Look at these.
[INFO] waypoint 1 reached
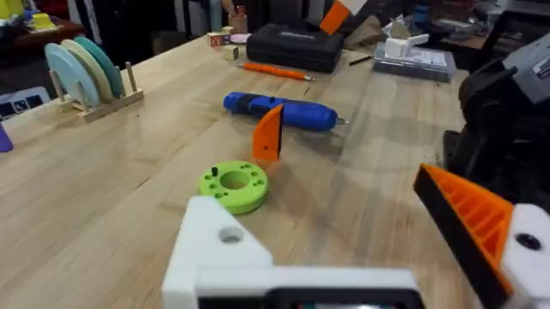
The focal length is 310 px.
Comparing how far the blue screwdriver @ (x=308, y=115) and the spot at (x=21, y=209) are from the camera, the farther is the blue screwdriver @ (x=308, y=115).
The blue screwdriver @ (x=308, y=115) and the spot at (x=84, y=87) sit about three hundred seventy-four millimetres from each other.
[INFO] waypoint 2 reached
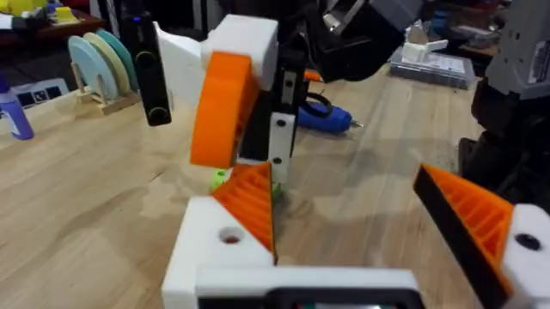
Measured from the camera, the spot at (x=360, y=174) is four hundred sixty-two millimetres away.
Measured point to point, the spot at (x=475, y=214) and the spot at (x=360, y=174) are three hundred millimetres apart.
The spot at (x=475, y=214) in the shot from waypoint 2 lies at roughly one hundred sixty-three millimetres from the camera.
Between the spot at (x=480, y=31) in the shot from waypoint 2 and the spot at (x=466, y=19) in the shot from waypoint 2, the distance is two hundred forty-seven millimetres.
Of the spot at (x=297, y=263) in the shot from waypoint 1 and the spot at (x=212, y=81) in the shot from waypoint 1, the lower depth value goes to the spot at (x=297, y=263) in the shot from waypoint 1.
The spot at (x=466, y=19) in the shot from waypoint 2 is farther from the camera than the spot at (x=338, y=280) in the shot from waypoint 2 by one thousand four hundred forty-seven millimetres.
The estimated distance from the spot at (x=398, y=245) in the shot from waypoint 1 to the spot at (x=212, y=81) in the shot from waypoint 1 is five hundred twenty-two millimetres.
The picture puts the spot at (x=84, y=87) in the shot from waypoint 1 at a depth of five hundred eighteen millimetres.
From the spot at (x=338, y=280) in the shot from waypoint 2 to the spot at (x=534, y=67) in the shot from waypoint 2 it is three hundred sixty-four millimetres.
